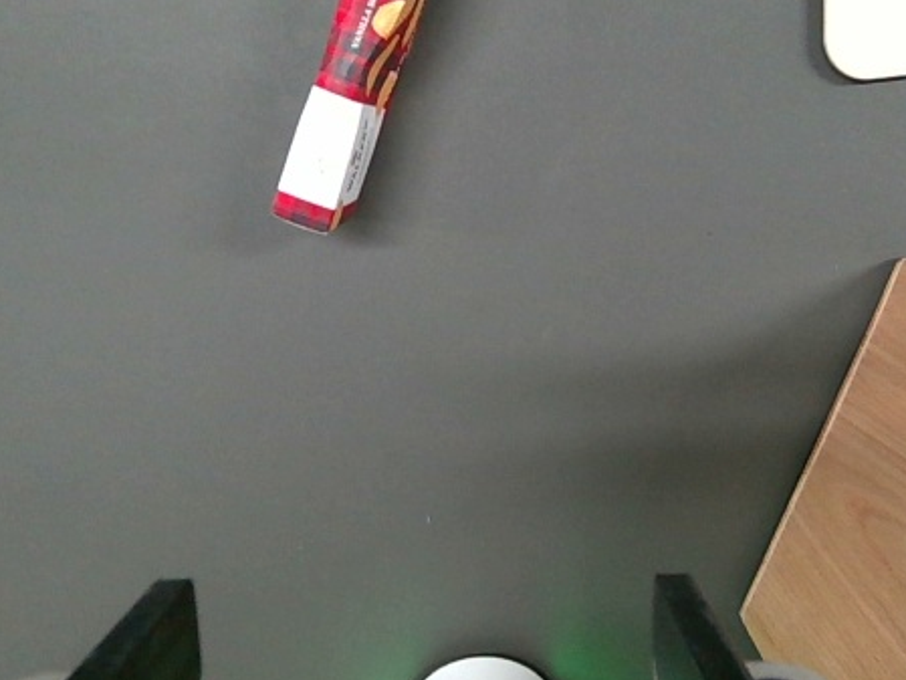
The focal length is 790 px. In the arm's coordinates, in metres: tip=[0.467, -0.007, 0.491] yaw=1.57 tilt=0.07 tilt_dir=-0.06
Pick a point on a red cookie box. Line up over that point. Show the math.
Red cookie box: pixel (358, 65)
Spot straight below the gripper: (461, 253)
Error right in the picture ~ -0.063 m
Error up in the picture ~ 0.138 m
Picture right, in the arm's axes = (cos(yaw), sin(yaw)) = (cos(1.57), sin(1.57)) = (0.001, 1.000)
Picture up, in the arm's axes = (-sin(yaw), cos(yaw)) = (-1.000, 0.001)
Move = error right * picture right + error up * picture up = -0.063 * (0.001, 1.000) + 0.138 * (-1.000, 0.001) = (-0.138, -0.063) m
New position = tip + move = (0.467, -0.007) + (-0.138, -0.063) = (0.329, -0.070) m
Length of the move = sqrt((-0.138)**2 + (-0.063)**2) = 0.152 m
Lined up to begin with (within 0.02 m)? 0.152 >= 0.02, so no
